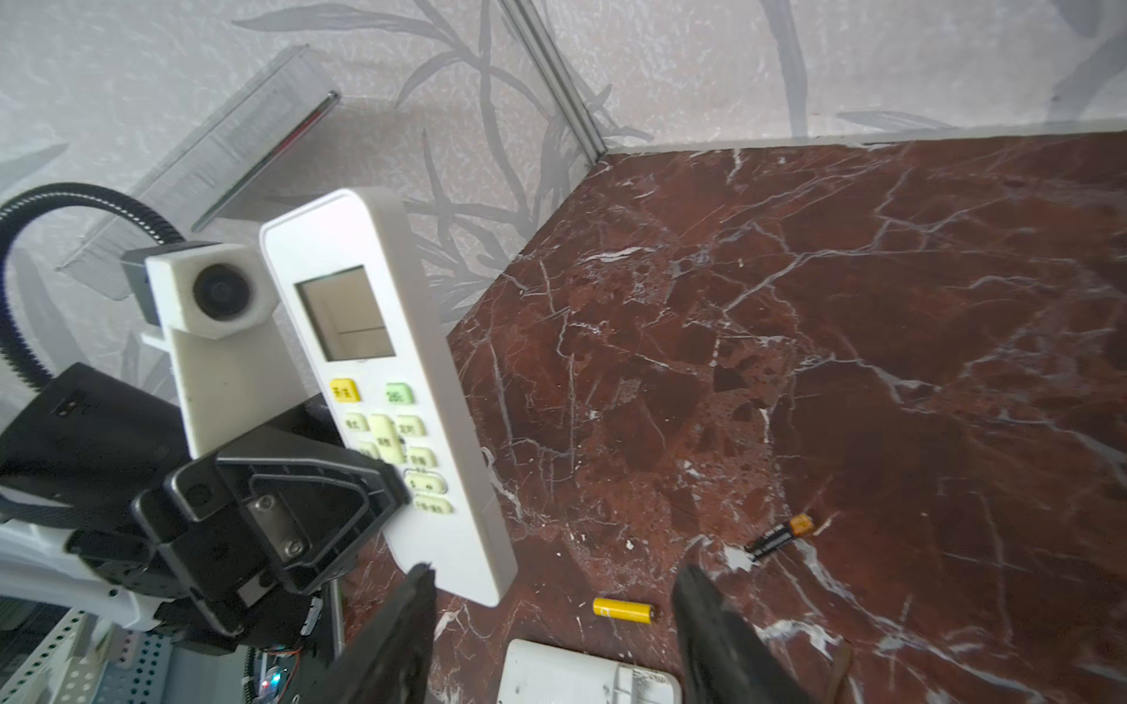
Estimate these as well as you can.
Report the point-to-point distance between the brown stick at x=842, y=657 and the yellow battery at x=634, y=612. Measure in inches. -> about 4.5 in
